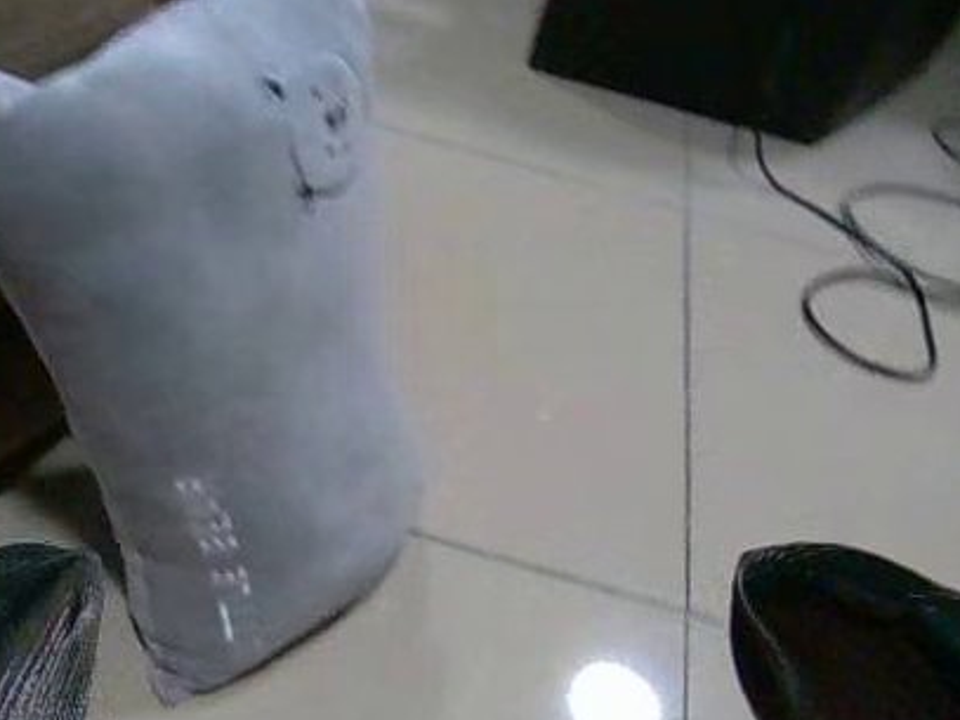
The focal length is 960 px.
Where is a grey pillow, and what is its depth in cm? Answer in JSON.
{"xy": [171, 197], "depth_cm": 45.4}
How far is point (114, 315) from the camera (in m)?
0.474
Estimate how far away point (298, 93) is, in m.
0.488
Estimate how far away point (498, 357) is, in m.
0.891
